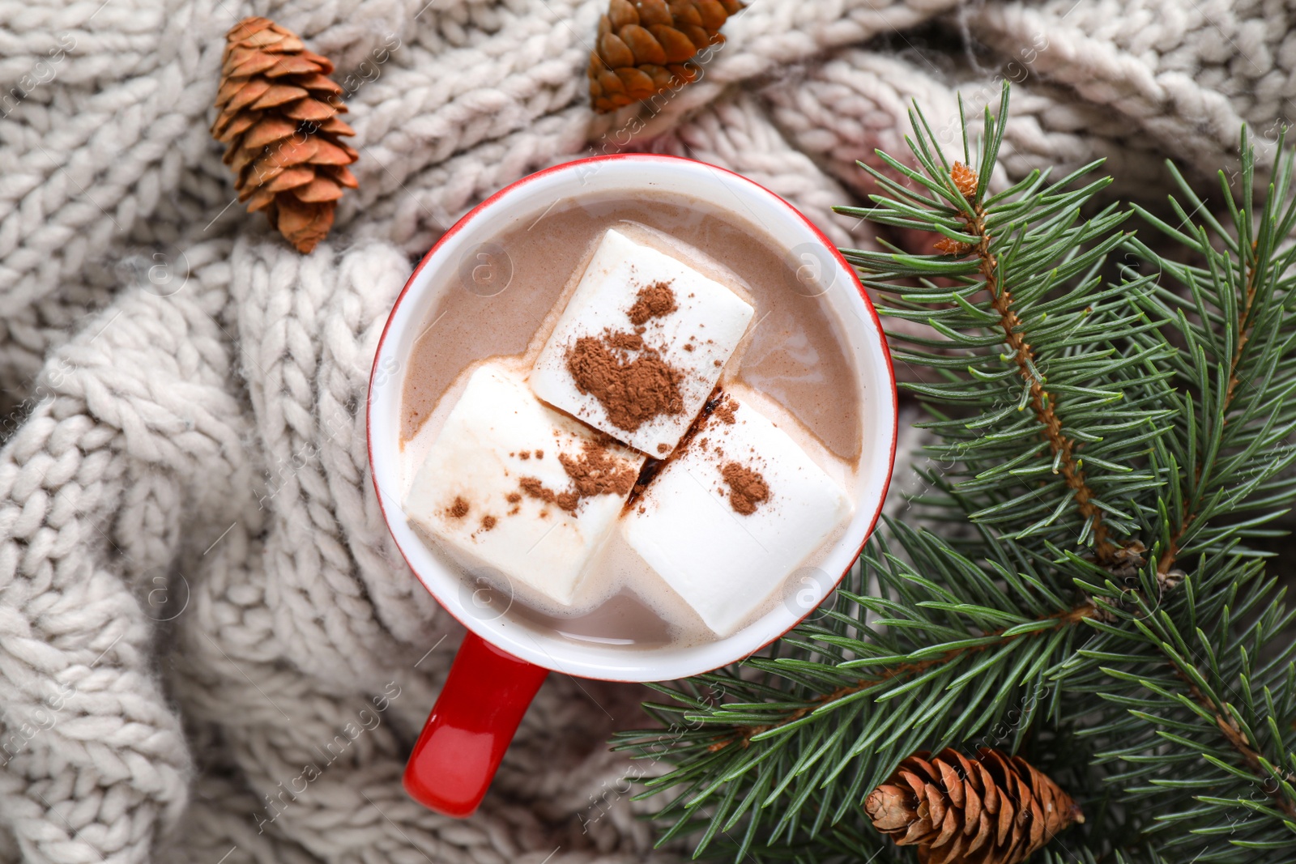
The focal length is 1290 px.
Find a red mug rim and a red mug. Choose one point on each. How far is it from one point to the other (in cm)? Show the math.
Red mug rim: at (633, 157), depth ≈ 21.5 cm
Red mug: at (486, 610), depth ≈ 22.2 cm
Difference across the image ≈ 8.1 cm
Depth difference = 22.2 - 21.5 = 0.7 cm
Distance = √(difference across the image² + depth difference²) = √(8.1² + 0.7²) = 8.1 cm
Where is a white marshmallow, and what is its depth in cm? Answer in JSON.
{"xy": [500, 474], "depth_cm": 21.2}
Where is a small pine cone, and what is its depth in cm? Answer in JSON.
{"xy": [282, 129], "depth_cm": 23.5}
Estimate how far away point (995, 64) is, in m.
0.265
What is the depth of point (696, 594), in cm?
21.3
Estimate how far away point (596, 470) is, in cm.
21.3
